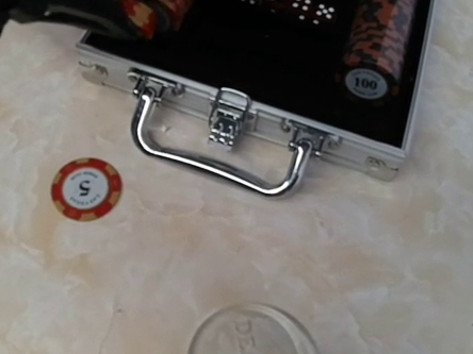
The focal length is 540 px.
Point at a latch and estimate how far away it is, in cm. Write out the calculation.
Position in the image: (230, 108)
Edge pixels: (217, 145), (236, 90)
Apparent size = √((236 − 217)² + (145 − 90)²) = 58 px
Actual size ≈ 3.3 cm
Distance = focal length × actual size / apparent size = 540 × 3.3 / 58 = 30.7 cm
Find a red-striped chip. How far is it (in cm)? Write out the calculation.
Position in the image: (87, 185)
Edge pixels: (51, 189), (121, 189)
Apparent size = 121 − 51 = 70 px
Actual size ≈ 4.1 cm
Distance = focal length × actual size / apparent size = 540 × 4.1 / 70 = 31.6 cm
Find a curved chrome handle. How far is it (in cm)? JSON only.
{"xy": [304, 148], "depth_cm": 29.5}
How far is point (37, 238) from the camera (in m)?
0.30
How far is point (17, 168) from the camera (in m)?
0.32
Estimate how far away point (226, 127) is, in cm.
30.6
